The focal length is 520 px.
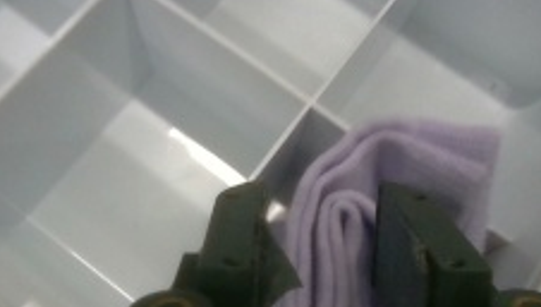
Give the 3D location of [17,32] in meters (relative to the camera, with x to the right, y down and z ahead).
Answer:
(-0.092, -0.044, 0.193)

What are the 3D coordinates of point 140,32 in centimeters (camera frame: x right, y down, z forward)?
(-4.0, -3.7, 16.4)

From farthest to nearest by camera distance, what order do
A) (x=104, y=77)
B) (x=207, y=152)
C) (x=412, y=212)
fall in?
(x=207, y=152)
(x=104, y=77)
(x=412, y=212)

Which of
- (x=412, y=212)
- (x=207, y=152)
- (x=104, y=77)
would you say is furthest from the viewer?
(x=207, y=152)

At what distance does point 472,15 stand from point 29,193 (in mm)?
159

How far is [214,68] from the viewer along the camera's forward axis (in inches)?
6.01

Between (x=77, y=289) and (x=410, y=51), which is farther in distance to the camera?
(x=410, y=51)

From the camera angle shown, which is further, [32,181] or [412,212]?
[32,181]

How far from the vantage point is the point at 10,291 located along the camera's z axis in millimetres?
164

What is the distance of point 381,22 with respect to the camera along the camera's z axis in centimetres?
14.7

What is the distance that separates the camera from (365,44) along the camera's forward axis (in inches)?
5.71

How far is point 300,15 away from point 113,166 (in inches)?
3.53

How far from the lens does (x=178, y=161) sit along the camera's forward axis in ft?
0.593

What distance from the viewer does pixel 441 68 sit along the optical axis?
198 mm

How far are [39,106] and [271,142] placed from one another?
0.070 meters

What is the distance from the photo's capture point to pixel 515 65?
18.6 centimetres

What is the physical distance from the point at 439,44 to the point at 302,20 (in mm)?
52

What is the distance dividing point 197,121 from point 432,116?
85mm

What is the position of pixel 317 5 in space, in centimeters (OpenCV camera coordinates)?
(1.8, -5.6, 20.4)

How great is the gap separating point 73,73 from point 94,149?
4.0 cm

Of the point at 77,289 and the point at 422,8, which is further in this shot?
the point at 422,8

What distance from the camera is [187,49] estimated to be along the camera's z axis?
0.506ft

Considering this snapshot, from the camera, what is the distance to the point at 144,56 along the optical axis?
0.176 m
